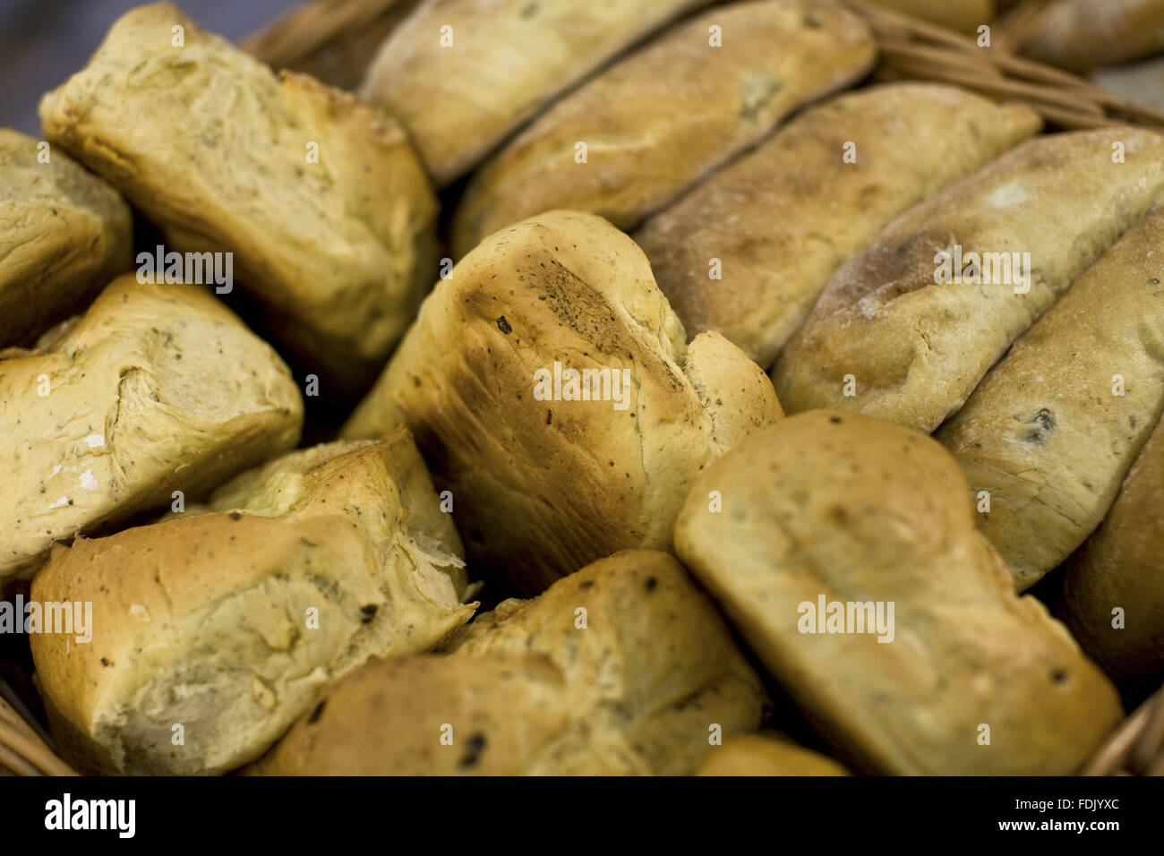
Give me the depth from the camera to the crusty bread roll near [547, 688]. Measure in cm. 30.2 cm
